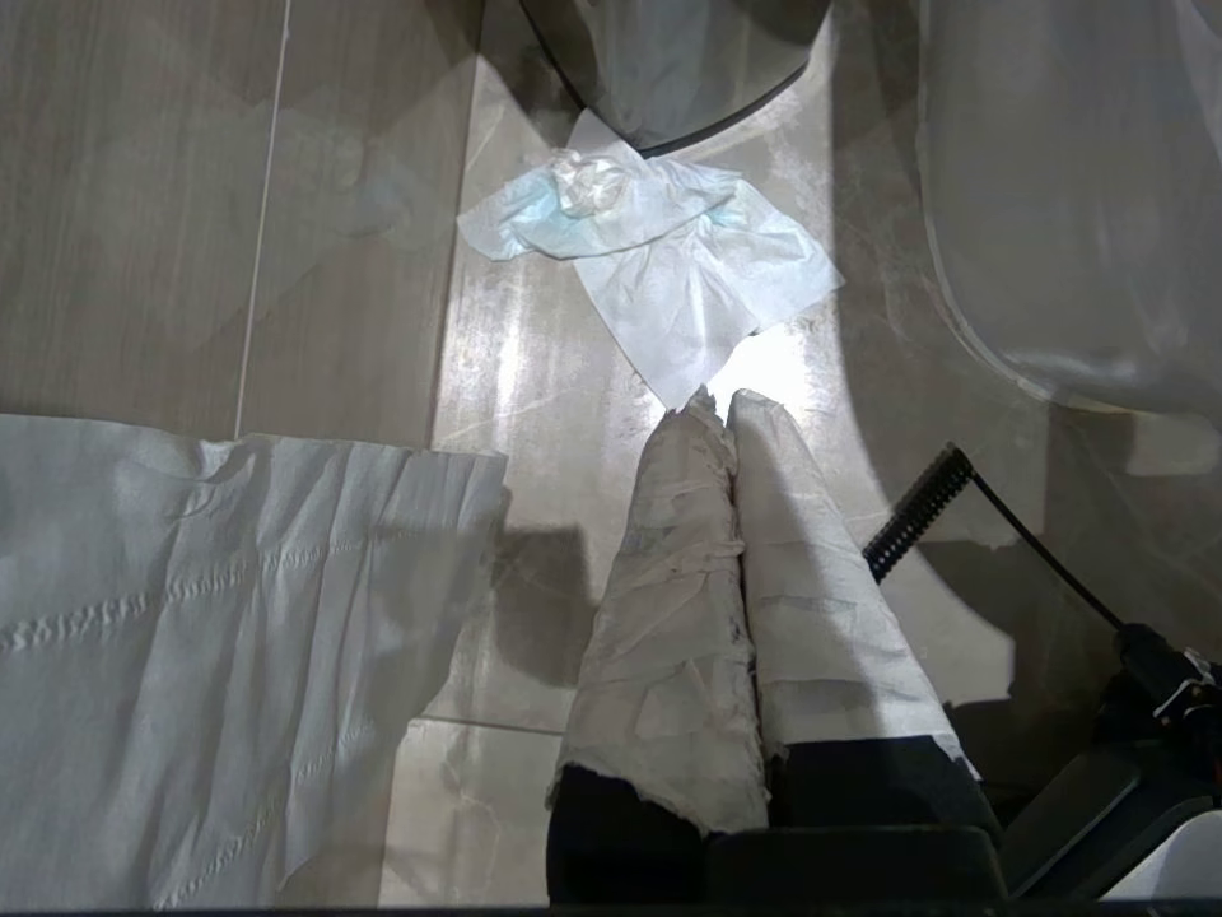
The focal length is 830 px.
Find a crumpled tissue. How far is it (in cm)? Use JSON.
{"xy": [656, 263], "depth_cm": 60.8}
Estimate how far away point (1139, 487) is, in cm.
61.2
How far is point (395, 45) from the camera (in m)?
0.462
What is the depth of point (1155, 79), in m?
0.313
